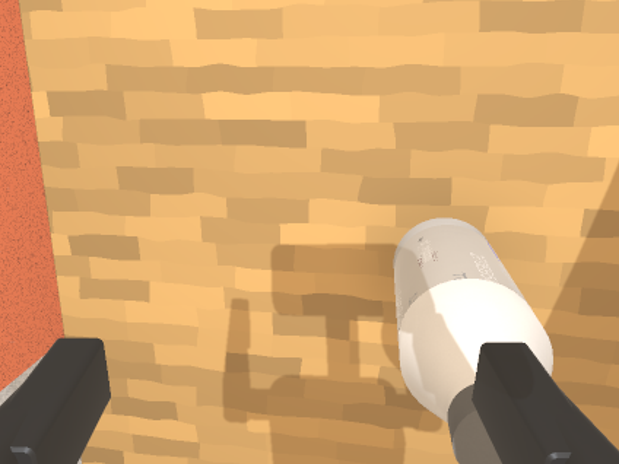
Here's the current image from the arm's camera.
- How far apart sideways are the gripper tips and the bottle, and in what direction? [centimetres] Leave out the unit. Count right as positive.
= +6.0
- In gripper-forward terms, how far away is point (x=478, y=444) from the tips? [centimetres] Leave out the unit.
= 4.1
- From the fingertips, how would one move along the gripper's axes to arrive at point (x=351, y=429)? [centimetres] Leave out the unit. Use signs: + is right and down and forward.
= [+4.0, +19.9, +19.5]
